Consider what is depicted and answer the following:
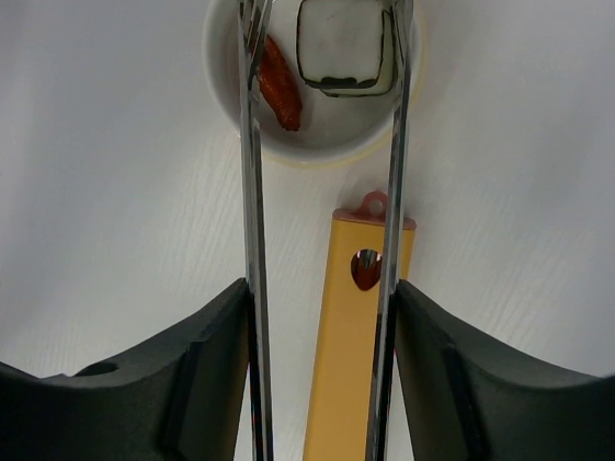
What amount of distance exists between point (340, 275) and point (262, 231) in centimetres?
6.3

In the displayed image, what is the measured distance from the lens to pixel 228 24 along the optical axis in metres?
0.22

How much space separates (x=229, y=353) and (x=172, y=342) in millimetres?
24

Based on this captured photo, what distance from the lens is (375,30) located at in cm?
20.0

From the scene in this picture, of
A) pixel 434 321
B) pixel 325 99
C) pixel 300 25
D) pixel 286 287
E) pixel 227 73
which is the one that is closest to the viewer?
pixel 434 321

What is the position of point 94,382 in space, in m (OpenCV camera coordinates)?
(-0.031, 0.022, 0.064)

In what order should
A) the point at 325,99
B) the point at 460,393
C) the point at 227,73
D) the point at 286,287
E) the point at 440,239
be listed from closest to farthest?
the point at 460,393 < the point at 227,73 < the point at 325,99 < the point at 440,239 < the point at 286,287

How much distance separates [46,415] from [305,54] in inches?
7.63

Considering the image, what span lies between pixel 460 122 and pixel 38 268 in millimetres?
319

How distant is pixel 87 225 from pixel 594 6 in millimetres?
351

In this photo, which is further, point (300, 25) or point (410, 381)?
point (300, 25)

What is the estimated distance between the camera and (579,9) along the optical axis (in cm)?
23.3

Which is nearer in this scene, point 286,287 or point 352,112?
point 352,112

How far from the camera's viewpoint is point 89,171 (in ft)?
1.00

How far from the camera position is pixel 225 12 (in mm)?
218

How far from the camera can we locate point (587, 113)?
0.800 ft

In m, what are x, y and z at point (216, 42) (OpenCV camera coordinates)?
(-0.046, -0.096, 0.221)

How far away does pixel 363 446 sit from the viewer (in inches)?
11.35

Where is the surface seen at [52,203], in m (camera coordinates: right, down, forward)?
(-0.184, -0.020, 0.315)

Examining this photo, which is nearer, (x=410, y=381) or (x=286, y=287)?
(x=410, y=381)

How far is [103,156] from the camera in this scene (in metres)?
0.30

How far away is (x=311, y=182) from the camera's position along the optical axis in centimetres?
28.0

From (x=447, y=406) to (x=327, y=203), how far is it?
207 millimetres
